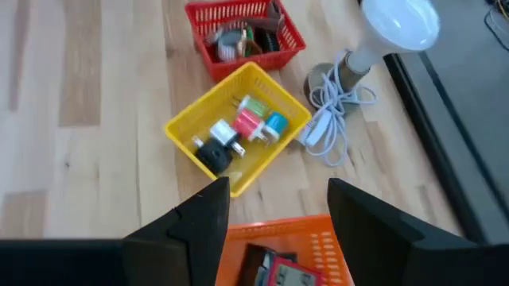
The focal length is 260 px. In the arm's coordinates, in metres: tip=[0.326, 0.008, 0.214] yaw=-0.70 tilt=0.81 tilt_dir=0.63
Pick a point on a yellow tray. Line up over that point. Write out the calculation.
Yellow tray: pixel (250, 82)
Where the gripper would land: (218, 234)
Offset right in the picture: about 0.027 m
Offset up in the picture: about 0.203 m
Picture right, in the arm's axes = (cos(yaw), sin(yaw)) = (cos(-0.70), sin(-0.70)) = (0.765, -0.644)
Picture up, in the arm's axes = (-sin(yaw), cos(yaw)) = (0.644, 0.765)
Move = offset right * picture right + offset up * picture up = 0.027 * (0.765, -0.644) + 0.203 * (0.644, 0.765) = (0.151, 0.138) m
Target = tip + move = (0.326, 0.008) + (0.151, 0.138) = (0.477, 0.146) m
Length of the move = sqrt(0.151^2 + 0.138^2) = 0.205 m
Lined up before moving (within 0.02 m)? 0.205 >= 0.02, so no
